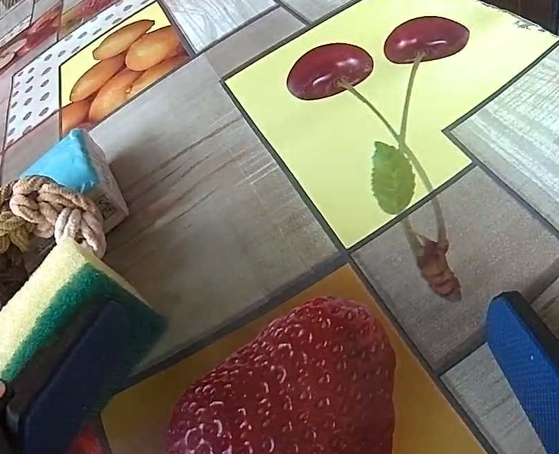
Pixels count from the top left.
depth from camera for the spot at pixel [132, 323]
Approximately 122mm

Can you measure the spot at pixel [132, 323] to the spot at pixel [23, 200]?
Approximately 63mm

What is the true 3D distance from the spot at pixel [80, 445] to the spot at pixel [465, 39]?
Approximately 225mm

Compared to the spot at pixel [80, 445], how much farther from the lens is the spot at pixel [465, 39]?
Approximately 34mm

